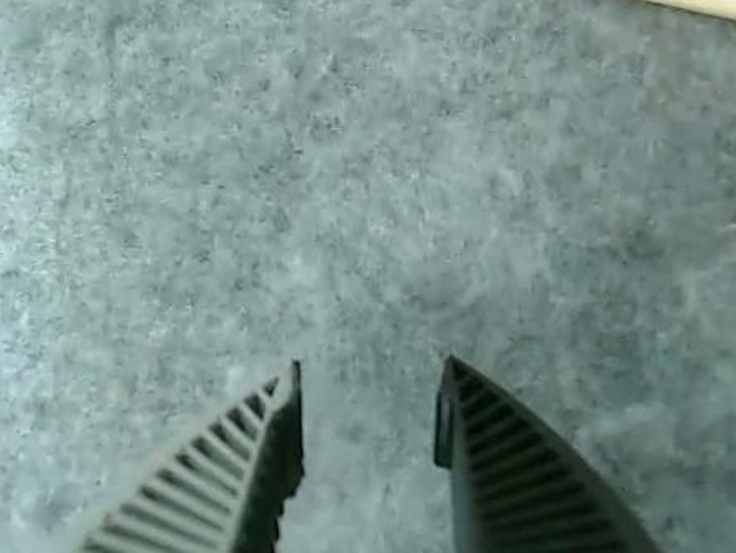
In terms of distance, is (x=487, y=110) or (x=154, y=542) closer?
(x=154, y=542)

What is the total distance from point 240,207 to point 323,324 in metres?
0.036

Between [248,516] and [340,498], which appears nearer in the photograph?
[248,516]

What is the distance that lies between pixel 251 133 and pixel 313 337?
0.178 ft

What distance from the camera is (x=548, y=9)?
0.184 meters

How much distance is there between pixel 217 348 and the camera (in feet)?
0.592

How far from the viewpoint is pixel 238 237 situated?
0.184 m

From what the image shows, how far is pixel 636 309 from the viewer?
17.2cm

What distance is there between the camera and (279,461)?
11.1 centimetres

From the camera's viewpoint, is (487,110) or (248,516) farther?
(487,110)

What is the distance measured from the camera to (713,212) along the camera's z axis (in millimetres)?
173

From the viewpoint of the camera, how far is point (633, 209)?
0.576ft

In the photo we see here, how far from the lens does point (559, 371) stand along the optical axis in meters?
0.172

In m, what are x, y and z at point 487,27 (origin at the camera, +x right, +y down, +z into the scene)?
(0.030, -0.063, 0.185)

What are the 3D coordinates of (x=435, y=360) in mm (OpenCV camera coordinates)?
(16, 20, 175)

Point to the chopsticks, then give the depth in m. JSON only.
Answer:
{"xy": [712, 0], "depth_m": 0.178}

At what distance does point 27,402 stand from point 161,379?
0.034m
